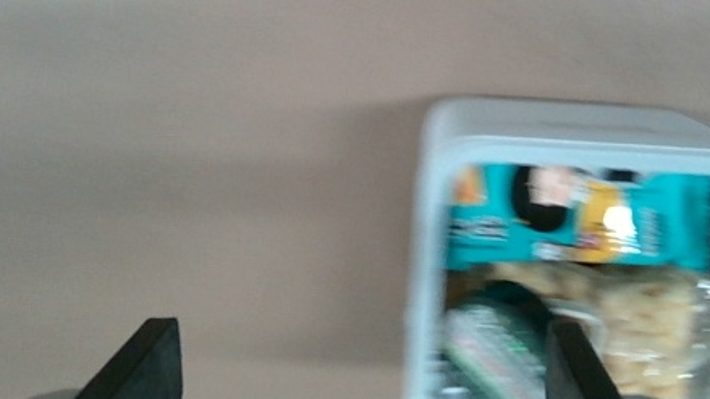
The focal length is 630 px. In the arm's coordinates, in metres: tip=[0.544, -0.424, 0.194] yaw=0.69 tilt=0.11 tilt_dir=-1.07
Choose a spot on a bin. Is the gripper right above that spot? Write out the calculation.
Bin: pixel (439, 281)
Spot straight below the gripper: (391, 168)
Error right in the image ≈ 0.023 m
Error up in the image ≈ -0.015 m
Image right, in the arm's axes = (cos(yaw), sin(yaw)) = (cos(0.69), sin(0.69)) = (0.771, 0.637)
Image up, in the arm's axes = (-sin(yaw), cos(yaw)) = (-0.637, 0.771)
Move = error right × image right + error up × image up = 0.023 × (0.771, 0.637) + (-0.015) × (-0.637, 0.771) = (0.027, 0.003) m
Target = tip + move = (0.544, -0.424) + (0.027, 0.003) = (0.571, -0.421) m
Distance to move = √(0.027² + 0.003²) = 0.027 m
Lined up (within 0.02 m)? 0.027 ≥ 0.02, so no
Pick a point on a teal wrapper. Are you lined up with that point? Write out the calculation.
Teal wrapper: pixel (579, 217)
Spot straight below the gripper: (391, 168)
Error right in the image ≈ 0.077 m
Error up in the image ≈ 0.009 m, after correcting for the viewing angle (in raw pixels, the point is below the landing spot)
Image right, in the arm's axes = (cos(yaw), sin(yaw)) = (cos(0.69), sin(0.69)) = (0.771, 0.637)
Image up, in the arm's axes = (-sin(yaw), cos(yaw)) = (-0.637, 0.771)
Move = error right × image right + error up × image up = 0.077 × (0.771, 0.637) + 0.009 × (-0.637, 0.771) = (0.054, 0.056) m
Target = tip + move = (0.544, -0.424) + (0.054, 0.056) = (0.598, -0.368) m
Distance to move = √(0.054² + 0.056²) = 0.078 m
Lined up (within 0.02 m)? 0.078 ≥ 0.02, so no
